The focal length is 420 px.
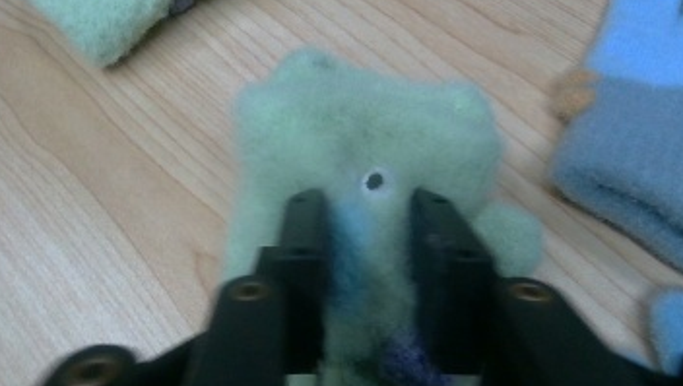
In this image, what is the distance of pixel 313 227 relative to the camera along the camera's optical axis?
76 mm

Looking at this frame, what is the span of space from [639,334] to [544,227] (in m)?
0.03

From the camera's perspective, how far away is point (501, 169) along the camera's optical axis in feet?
0.41

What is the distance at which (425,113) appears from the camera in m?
0.09

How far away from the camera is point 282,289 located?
2.66 inches

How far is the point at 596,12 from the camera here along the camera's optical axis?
0.501 ft

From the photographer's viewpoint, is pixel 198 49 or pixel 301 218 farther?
pixel 198 49

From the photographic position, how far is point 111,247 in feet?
0.37

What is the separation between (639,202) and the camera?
11.0cm

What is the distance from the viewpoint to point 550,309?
0.06 m

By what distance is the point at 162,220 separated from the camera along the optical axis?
0.386 ft

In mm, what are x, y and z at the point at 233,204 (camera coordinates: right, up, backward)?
(-31, -3, -119)

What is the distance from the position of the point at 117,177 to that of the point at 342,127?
0.07m

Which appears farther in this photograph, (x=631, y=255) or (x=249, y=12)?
(x=249, y=12)

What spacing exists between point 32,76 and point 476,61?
14.9 cm

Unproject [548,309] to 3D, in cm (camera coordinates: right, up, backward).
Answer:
(3.1, -1.8, -6.4)

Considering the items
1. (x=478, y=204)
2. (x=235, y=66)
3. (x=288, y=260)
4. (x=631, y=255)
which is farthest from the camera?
(x=235, y=66)

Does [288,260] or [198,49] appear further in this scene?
[198,49]

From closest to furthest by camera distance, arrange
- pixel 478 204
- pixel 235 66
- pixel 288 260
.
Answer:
pixel 288 260
pixel 478 204
pixel 235 66

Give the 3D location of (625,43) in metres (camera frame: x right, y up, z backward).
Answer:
(0.089, 0.047, -0.137)

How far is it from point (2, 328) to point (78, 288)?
0.02 meters

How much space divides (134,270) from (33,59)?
0.09 m
